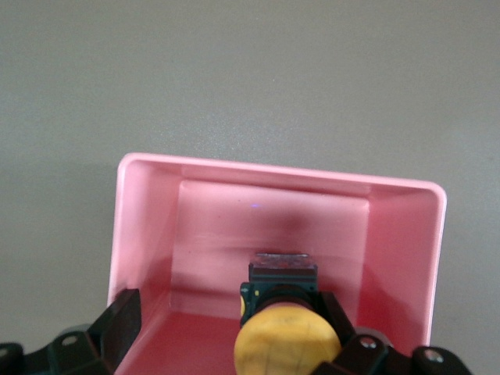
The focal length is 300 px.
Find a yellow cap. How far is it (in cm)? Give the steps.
Pixel: (285, 340)
Opposite edges: (236, 340), (338, 340)
Size in pixels = 338 − 236 = 102 px
Real size ≈ 3.9 cm
Depth = focal length × real size ÷ size in pixels = 300 × 3.9 ÷ 102 = 11.5 cm
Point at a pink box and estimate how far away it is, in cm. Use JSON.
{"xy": [193, 218], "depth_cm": 20.2}
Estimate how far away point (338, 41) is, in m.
0.197
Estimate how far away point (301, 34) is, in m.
0.198
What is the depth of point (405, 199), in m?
0.150
